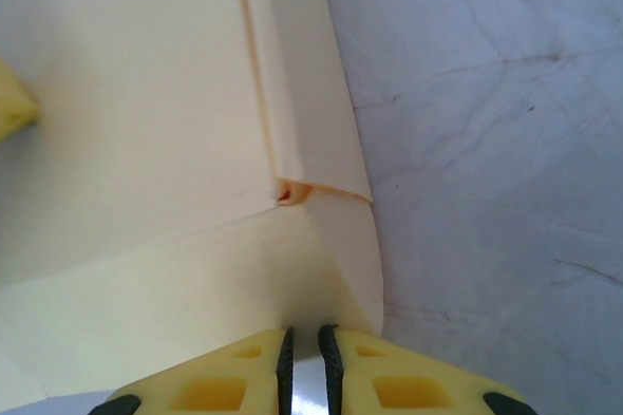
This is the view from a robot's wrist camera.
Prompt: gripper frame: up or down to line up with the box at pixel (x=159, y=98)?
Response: up

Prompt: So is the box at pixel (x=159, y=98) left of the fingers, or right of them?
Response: left

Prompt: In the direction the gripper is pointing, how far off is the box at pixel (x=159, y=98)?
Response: 24 millimeters

